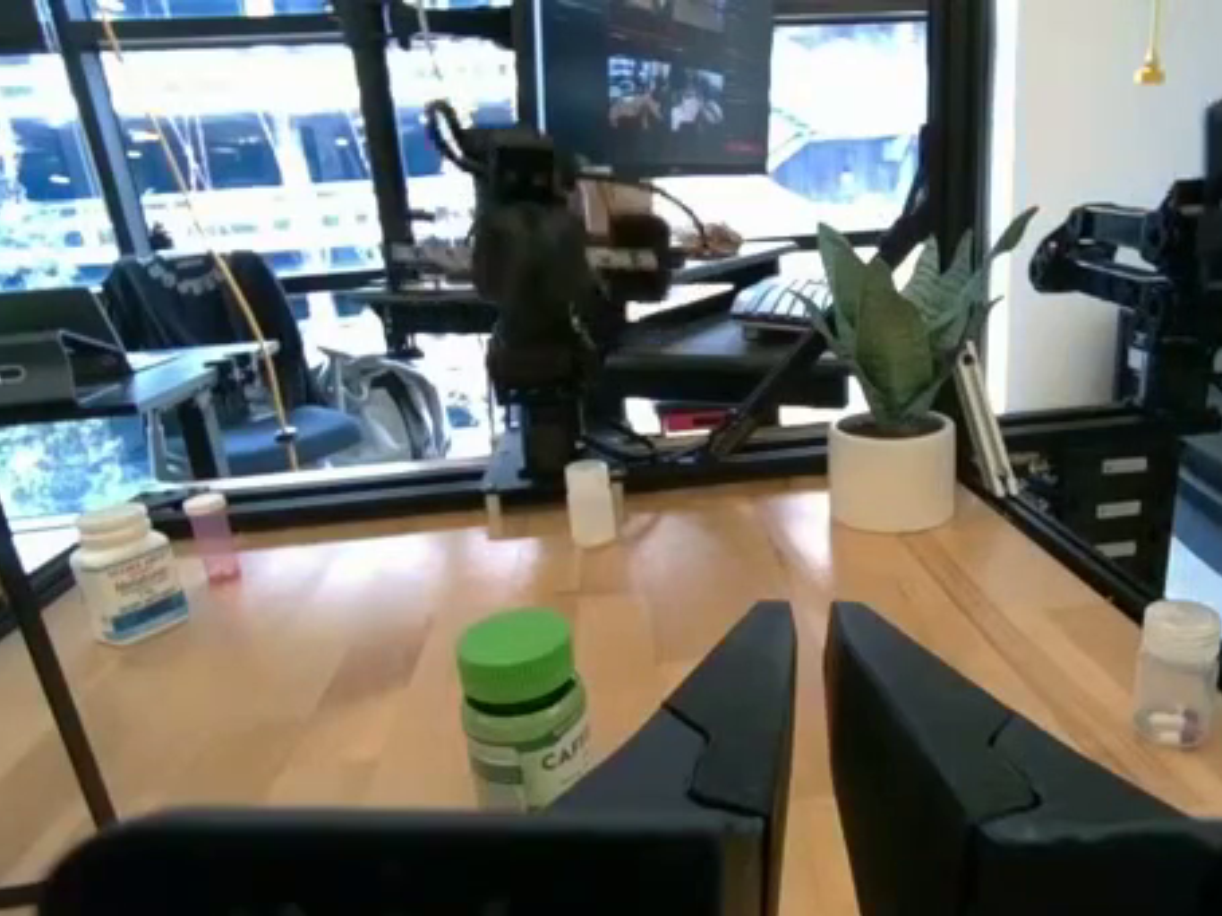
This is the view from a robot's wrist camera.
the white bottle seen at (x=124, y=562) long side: 0.089 meters
